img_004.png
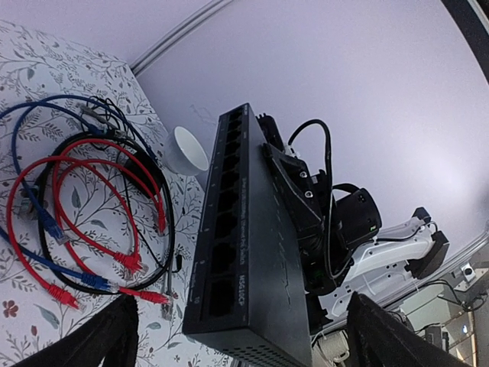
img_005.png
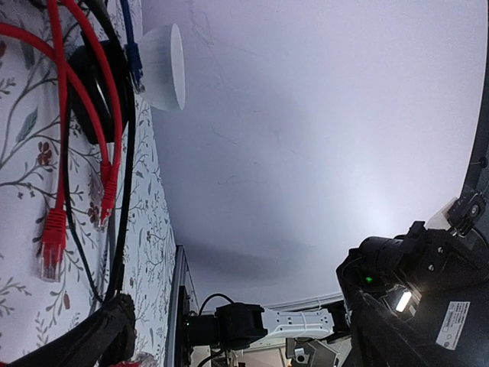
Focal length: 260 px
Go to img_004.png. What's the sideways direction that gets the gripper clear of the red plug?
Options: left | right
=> right
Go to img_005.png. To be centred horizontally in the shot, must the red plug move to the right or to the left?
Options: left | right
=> right
